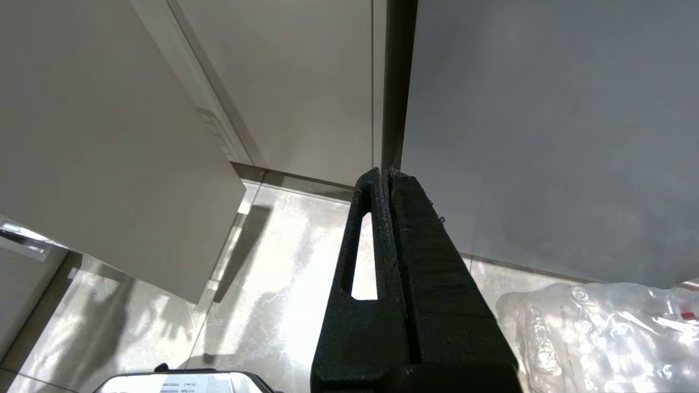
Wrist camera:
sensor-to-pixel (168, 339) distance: 90.5 centimetres
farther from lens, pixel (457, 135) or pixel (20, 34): Pixel (457, 135)
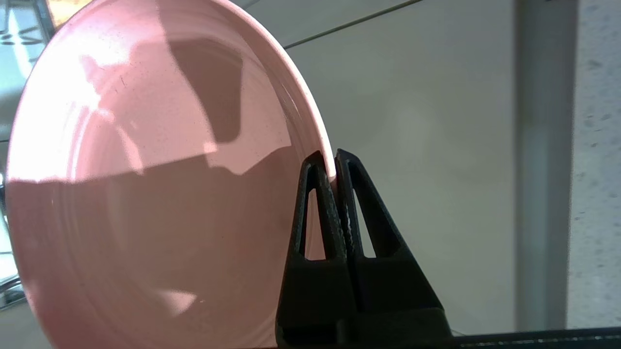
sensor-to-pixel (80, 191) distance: 18.1 centimetres
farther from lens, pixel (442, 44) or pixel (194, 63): Pixel (442, 44)
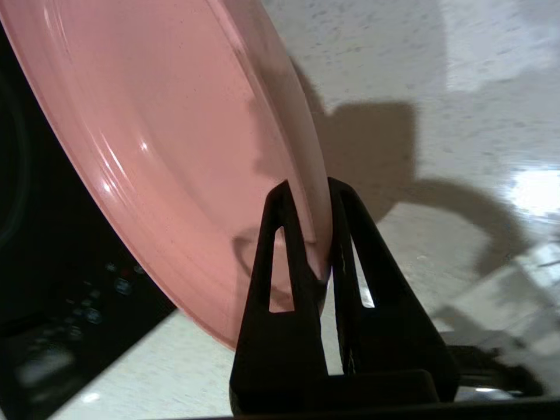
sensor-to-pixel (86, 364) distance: 37.7 centimetres
